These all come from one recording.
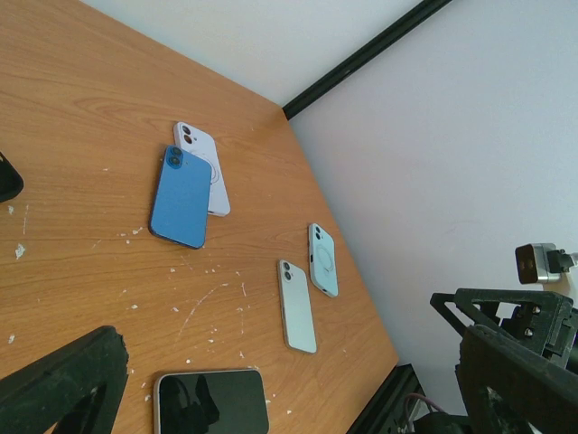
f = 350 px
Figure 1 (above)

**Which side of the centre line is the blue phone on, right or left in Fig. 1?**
Left.

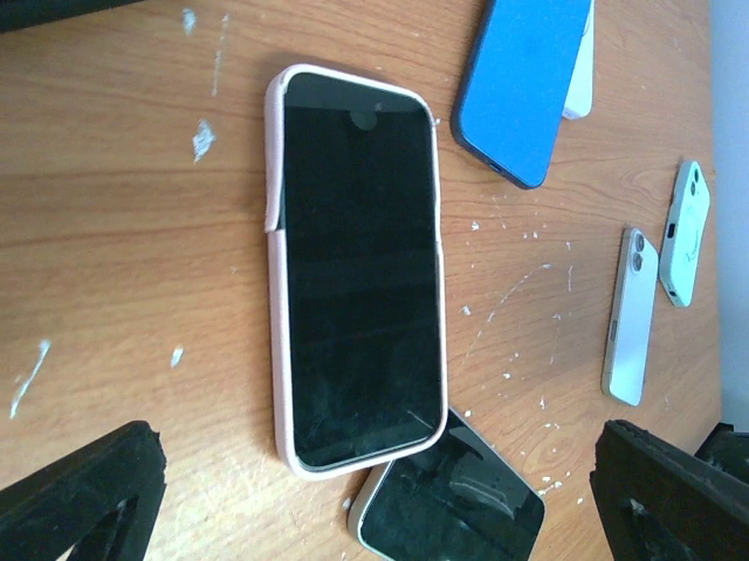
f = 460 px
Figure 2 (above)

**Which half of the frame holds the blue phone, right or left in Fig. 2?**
Right.

